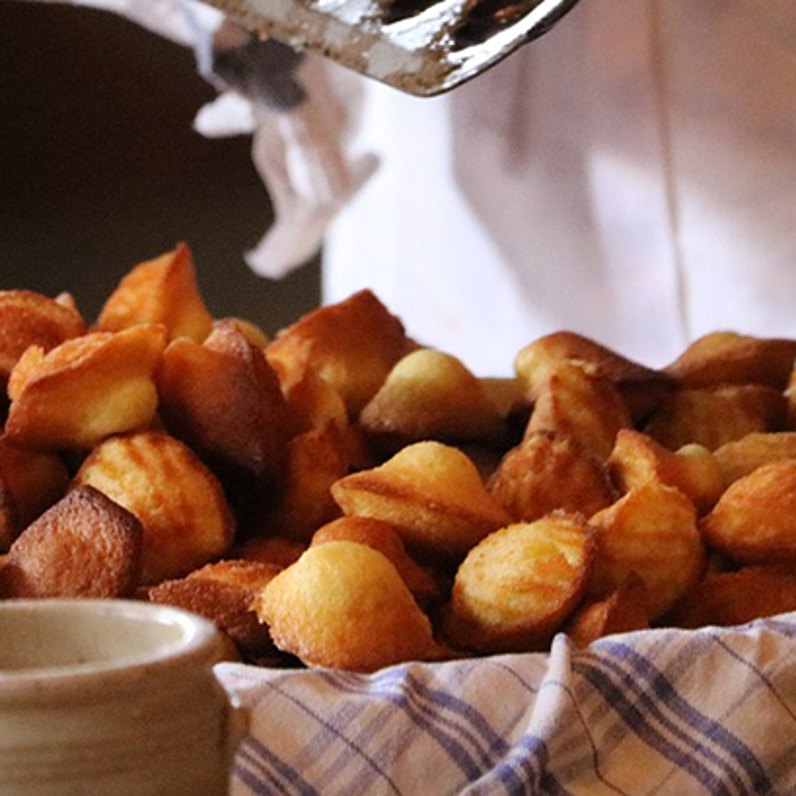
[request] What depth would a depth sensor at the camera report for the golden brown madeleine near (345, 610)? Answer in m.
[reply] 1.102
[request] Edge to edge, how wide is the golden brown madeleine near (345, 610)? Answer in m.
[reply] 0.039
